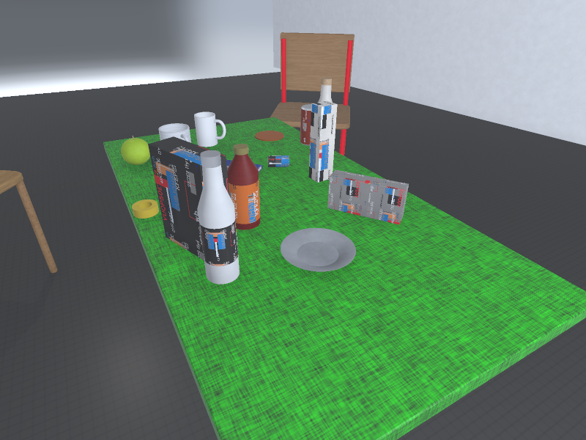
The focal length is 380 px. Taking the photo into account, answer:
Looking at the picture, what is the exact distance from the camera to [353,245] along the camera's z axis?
0.751 m

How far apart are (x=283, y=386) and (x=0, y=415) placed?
1084 millimetres

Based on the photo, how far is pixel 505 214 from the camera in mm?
2135

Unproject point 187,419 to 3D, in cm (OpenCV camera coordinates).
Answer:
(-30.5, 57.2, 110.2)

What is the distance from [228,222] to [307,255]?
192mm

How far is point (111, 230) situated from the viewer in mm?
1951

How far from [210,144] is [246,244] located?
0.590 metres

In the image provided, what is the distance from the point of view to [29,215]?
4.954ft

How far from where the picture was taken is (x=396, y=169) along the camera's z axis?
2664 millimetres

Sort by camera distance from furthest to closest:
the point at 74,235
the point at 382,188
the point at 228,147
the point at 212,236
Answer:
the point at 74,235, the point at 228,147, the point at 382,188, the point at 212,236

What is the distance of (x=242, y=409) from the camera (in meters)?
0.474

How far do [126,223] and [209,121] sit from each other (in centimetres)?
105.4

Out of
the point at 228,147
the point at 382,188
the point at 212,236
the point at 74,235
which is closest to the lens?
the point at 212,236

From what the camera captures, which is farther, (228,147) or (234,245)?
(228,147)

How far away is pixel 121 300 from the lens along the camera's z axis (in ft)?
4.979

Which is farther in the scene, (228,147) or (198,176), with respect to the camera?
(228,147)

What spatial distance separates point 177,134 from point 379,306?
81.8 cm

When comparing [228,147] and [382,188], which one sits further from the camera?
[228,147]

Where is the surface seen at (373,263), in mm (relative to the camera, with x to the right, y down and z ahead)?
(153, 83, 730)

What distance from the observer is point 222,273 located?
0.663m

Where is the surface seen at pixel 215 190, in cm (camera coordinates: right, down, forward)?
(-12.0, -4.6, 59.6)

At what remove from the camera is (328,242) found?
2.557ft

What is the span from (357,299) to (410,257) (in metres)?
0.172
